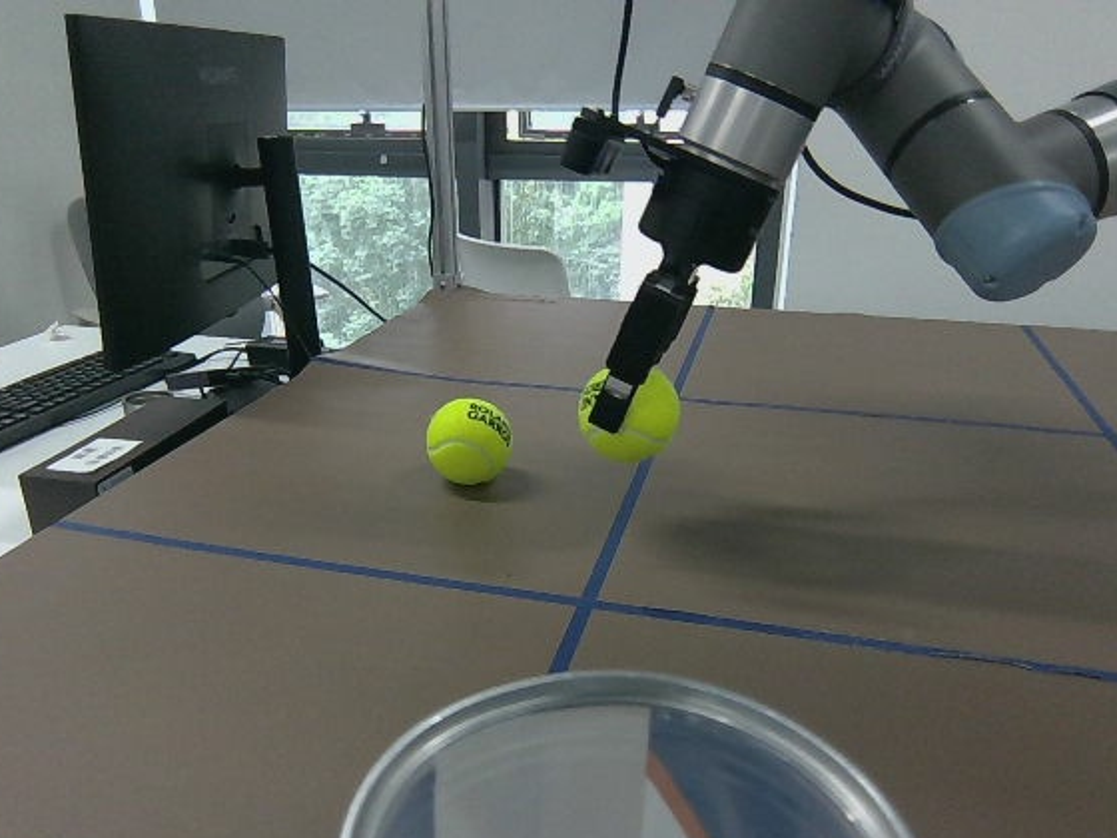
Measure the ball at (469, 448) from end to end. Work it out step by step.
Real span ≈ 6.7 cm
Endpoints: (469, 398), (469, 483)
Span in pixels = 483 − 398 = 85 px
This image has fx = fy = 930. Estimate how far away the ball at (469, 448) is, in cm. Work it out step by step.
Depth = focal length × real span ÷ span in pixels = 930 × 6.7 ÷ 85 = 73.3 cm
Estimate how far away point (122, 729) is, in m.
0.47
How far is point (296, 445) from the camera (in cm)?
81.6
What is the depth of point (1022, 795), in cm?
42.9
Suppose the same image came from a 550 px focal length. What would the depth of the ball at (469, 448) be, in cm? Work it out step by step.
Depth = focal length × real span ÷ span in pixels = 550 × 6.7 ÷ 85 = 43.4 cm
